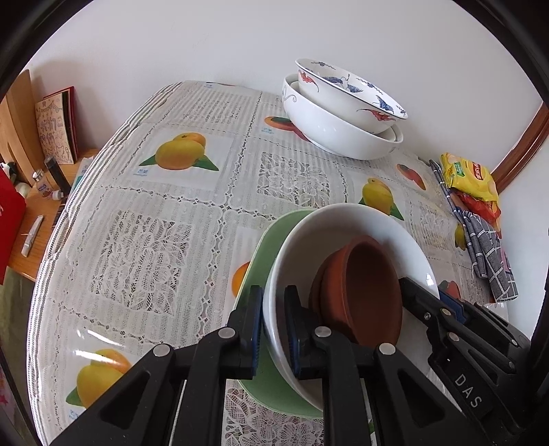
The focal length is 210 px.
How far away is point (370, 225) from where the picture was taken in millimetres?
126

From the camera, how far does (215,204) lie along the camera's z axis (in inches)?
7.25

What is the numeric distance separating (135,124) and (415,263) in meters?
0.349

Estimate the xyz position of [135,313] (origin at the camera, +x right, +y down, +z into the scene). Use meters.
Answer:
(-0.099, 0.054, 0.124)

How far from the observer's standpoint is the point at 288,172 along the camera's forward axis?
0.750 feet

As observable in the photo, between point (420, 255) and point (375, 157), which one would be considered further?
point (375, 157)

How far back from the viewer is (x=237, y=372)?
0.065m

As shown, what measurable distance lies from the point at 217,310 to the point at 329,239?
0.301ft

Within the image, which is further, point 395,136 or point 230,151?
point 395,136

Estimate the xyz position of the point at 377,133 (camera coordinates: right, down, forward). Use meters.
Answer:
(0.154, -0.152, 0.250)

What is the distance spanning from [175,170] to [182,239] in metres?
0.081

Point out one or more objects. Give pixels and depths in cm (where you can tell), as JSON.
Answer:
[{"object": "wooden board", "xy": [21, 117]}, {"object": "white bowl", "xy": [347, 233], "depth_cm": 12.5}, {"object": "green plate", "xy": [264, 247], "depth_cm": 13.2}, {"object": "brown clay dish", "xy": [364, 292], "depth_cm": 11.8}]

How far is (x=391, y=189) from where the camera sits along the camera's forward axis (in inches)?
10.43

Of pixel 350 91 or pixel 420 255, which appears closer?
pixel 420 255

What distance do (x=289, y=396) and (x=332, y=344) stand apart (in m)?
0.050

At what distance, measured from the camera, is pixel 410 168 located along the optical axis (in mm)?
348

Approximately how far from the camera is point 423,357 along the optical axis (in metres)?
0.091

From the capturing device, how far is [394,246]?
0.424 ft
